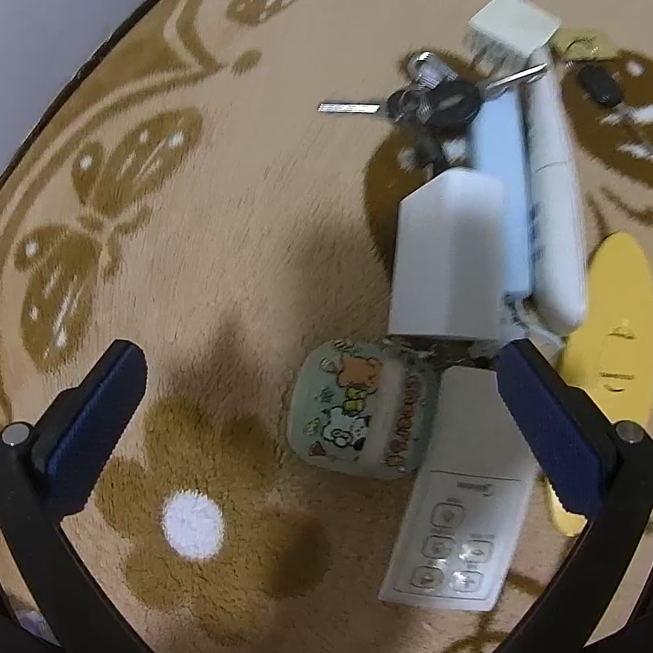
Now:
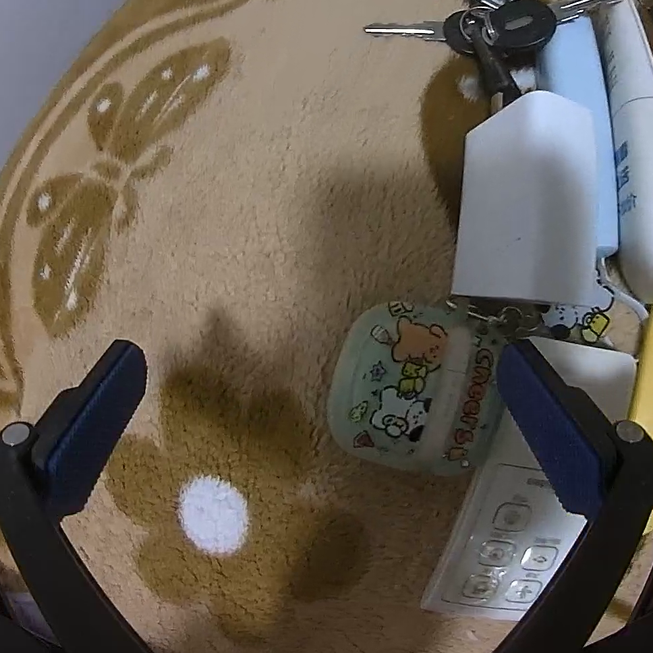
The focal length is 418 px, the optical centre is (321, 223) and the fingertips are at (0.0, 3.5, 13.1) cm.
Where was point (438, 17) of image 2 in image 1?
[383, 95]
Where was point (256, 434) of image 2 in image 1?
[229, 453]
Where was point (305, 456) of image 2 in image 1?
[271, 469]
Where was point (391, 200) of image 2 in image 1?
[338, 256]
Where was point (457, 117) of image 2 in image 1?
[394, 185]
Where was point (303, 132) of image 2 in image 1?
[265, 199]
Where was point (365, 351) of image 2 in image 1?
[315, 379]
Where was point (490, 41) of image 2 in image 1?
[423, 119]
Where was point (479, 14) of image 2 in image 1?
[416, 93]
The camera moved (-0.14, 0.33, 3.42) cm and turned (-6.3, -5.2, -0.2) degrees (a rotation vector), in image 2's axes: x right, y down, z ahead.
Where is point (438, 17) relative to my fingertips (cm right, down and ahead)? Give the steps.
In image 1: (383, 95)
Lens distortion: too large to triangulate
Depth ~ 18.6 cm
Right of the camera ~ 5.9 cm
Down from the camera ~ -10.4 cm
Offset = (right, down, depth) - fingertips = (5.9, -10.4, 18.6) - (0.0, 3.5, 13.1) = (5.9, -13.9, 5.5) cm
Between the fingers? no
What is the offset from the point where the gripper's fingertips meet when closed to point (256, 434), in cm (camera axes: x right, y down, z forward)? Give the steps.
In image 1: (229, 453)
Lens distortion: too large to triangulate
Depth ~ 14.5 cm
Right of the camera ~ -2.5 cm
Down from the camera ~ 8.1 cm
Offset = (right, down, depth) - fingertips = (-2.5, 8.1, 14.5) - (0.0, 3.5, 13.1) = (-2.5, 4.6, 1.4) cm
Between the fingers? no
